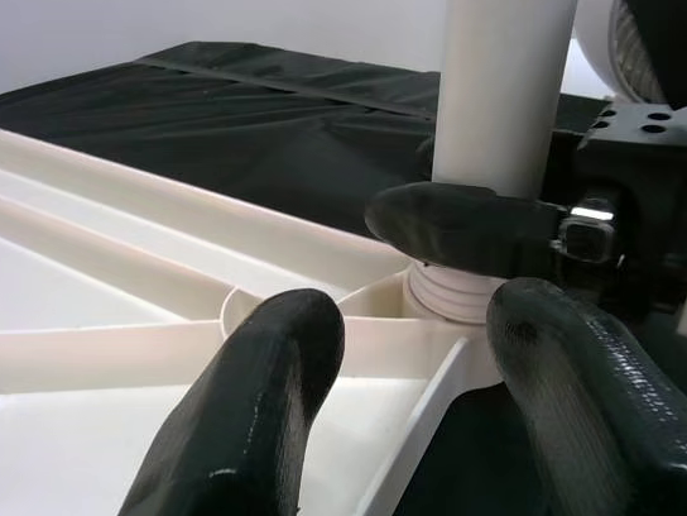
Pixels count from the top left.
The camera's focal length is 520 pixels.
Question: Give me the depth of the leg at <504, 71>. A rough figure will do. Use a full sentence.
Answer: The estimated depth of the leg at <504, 71> from the camera is 0.13 meters.

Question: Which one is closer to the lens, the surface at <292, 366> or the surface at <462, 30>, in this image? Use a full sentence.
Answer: Between the surface at <292, 366> and the surface at <462, 30>, the one more in the foreground is the surface at <292, 366>.

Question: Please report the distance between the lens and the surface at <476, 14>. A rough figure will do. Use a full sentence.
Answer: The surface at <476, 14> lies at roughly 0.12 meters from the camera.

